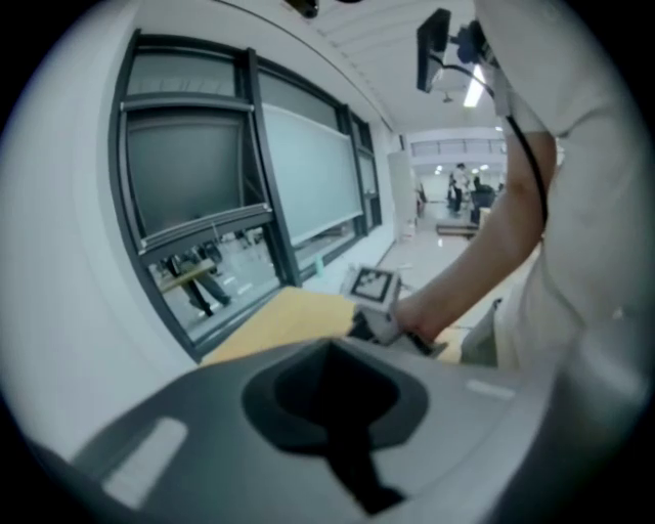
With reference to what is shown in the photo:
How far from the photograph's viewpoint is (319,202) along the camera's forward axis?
1489 millimetres

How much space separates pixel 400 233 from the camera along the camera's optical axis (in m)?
2.518

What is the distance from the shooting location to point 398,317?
0.640 feet

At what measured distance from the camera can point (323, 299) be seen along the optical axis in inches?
20.55

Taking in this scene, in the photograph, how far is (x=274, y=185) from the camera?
3.260ft

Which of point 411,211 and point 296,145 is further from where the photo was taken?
point 411,211

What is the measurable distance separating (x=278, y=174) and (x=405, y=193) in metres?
2.037

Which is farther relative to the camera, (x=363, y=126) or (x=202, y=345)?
(x=363, y=126)

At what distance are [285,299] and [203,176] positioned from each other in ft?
3.201

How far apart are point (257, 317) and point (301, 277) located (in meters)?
0.899

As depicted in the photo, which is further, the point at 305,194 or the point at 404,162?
the point at 404,162

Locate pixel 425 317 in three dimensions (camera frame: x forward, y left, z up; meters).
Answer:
(0.182, -0.129, -0.076)

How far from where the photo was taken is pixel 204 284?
1437mm

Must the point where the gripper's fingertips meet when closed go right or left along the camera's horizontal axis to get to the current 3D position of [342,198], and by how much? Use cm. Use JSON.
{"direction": "right", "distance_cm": 15.0}

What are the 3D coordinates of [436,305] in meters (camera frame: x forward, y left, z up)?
(0.176, -0.141, -0.059)

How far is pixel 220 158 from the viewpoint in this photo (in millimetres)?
820

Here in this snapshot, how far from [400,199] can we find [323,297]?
2.429 metres

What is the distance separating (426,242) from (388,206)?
35.62 inches

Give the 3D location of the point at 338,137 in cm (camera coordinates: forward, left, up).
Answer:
(159.7, -11.1, 151.3)

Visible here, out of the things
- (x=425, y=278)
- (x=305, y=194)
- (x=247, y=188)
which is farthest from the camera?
(x=425, y=278)

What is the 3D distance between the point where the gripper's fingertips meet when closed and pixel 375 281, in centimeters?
11.7

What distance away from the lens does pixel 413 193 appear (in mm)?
2191

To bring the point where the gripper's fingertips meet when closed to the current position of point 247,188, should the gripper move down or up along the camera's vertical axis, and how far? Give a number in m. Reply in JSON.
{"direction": "up", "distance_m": 0.593}

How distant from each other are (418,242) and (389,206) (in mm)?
794

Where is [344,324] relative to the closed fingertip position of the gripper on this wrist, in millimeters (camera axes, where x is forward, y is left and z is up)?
(292, -33, -121)

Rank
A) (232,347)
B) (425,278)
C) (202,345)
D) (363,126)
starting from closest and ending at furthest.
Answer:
1. (232,347)
2. (202,345)
3. (425,278)
4. (363,126)

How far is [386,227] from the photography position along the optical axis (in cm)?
257.6
